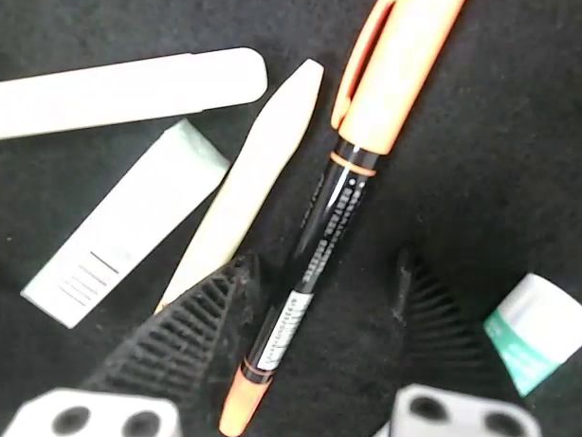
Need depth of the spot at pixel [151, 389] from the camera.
8.5 centimetres
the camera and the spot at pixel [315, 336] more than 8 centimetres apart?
yes
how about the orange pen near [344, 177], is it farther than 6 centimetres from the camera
yes
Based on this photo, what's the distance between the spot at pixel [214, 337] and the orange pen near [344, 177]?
4.9 centimetres
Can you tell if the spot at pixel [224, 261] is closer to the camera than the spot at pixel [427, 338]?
no
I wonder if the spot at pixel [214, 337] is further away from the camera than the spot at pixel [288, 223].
no
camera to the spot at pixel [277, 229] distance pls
12.3 centimetres
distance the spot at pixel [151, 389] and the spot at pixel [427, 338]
5.8 centimetres
